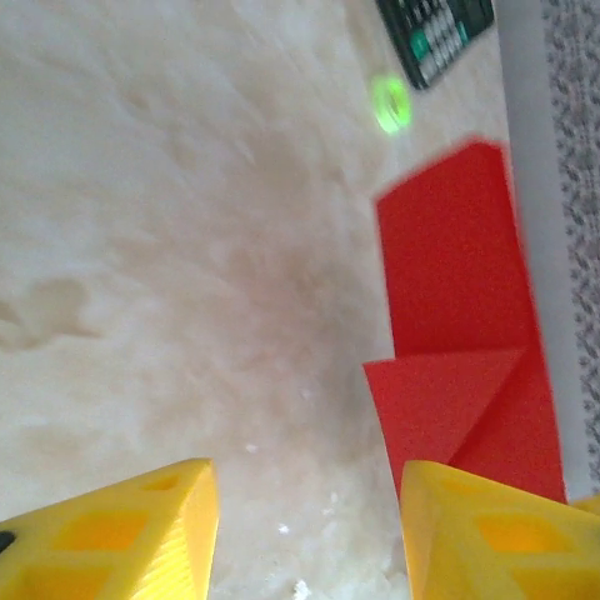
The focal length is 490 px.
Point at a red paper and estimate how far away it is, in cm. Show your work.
Position in the image: (461, 396)
Opposite edges: (395, 345), (535, 318)
Size in the image = √((535 - 395)² + (345 - 318)²) = 143 px
Actual size ≈ 7.5 cm
Depth = focal length × actual size / size in the image = 490 × 7.5 / 143 = 25.7 cm
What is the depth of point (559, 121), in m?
0.667
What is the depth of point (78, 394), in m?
0.201
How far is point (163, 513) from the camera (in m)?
0.070
